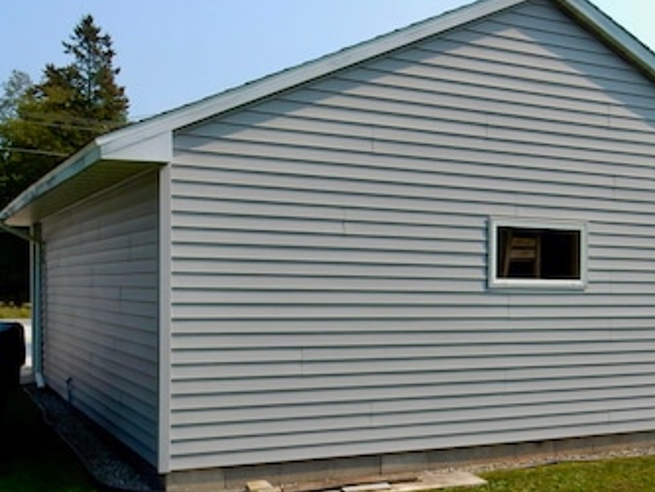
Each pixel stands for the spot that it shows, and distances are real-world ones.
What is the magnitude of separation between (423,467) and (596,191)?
323 cm

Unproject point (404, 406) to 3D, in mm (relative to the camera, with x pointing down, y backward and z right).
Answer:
(1410, -6793, 675)

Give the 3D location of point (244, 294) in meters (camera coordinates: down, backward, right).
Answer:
(0.39, -6.29, -0.64)

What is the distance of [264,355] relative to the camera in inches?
249

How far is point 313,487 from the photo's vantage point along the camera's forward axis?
6288mm

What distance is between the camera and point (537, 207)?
291 inches

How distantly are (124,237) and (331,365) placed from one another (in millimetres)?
2216

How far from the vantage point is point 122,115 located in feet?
164

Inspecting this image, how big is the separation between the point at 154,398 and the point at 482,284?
3026 mm

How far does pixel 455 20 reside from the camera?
710cm

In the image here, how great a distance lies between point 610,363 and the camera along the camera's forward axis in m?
7.66

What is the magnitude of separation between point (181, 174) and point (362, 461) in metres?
2.78

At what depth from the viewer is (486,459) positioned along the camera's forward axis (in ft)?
23.3

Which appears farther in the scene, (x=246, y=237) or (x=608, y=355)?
(x=608, y=355)

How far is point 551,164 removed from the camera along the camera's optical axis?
748 centimetres

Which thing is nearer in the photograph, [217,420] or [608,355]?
[217,420]

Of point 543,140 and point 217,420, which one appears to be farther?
point 543,140

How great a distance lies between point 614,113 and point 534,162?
117cm

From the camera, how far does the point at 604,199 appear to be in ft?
25.3

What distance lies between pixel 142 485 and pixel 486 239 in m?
3.62

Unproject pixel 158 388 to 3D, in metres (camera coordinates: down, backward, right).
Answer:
(1.08, -6.05, -1.26)
